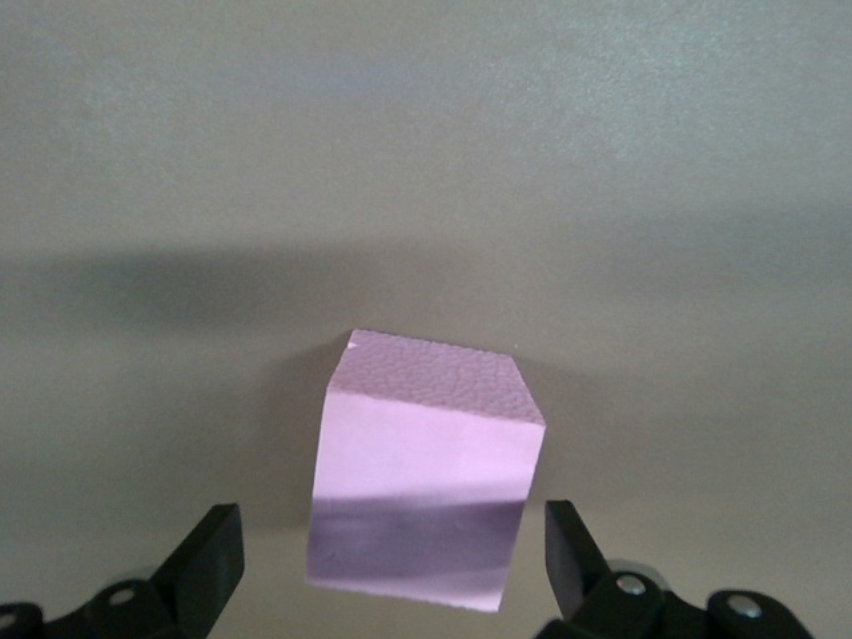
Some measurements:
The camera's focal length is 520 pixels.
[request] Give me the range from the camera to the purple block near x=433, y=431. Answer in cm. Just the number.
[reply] 12.5
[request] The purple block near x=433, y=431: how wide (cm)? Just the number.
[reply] 5.3
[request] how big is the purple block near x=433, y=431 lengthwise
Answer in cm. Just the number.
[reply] 7.8
